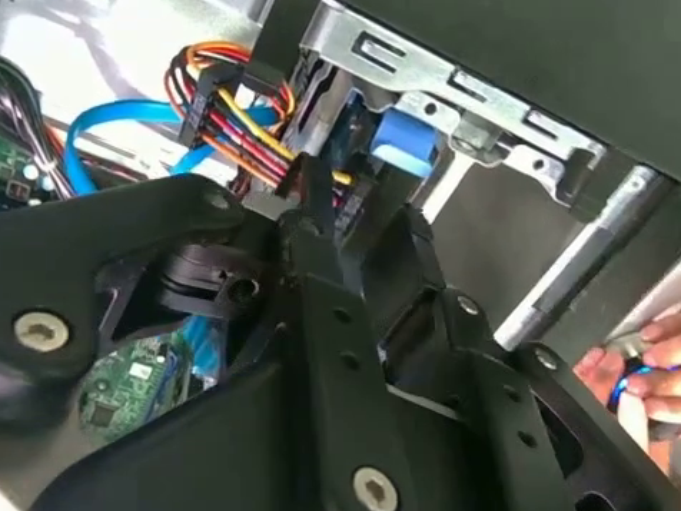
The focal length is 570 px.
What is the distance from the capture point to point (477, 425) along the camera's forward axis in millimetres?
86

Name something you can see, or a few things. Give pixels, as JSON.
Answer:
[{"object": "coloured wires", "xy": [233, 109]}, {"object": "blue cable", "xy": [129, 112]}]

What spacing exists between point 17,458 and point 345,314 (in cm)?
4.9

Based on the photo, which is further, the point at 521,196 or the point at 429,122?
the point at 521,196

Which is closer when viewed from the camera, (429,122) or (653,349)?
(429,122)

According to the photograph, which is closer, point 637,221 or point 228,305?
point 228,305

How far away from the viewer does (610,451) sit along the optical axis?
3.87 inches

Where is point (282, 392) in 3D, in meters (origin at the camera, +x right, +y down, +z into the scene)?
(-0.008, 0.019, 0.079)

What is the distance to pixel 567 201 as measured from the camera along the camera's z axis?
159 mm

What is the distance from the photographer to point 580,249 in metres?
0.16

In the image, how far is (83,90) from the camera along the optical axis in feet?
0.94

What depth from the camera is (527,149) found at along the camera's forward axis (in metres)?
0.15

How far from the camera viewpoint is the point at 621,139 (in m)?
0.14

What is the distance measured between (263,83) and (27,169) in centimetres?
21.3

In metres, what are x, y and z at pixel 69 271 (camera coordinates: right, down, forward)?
(-0.036, 0.002, 0.074)

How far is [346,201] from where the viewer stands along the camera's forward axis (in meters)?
0.15

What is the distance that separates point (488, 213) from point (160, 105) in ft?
0.46
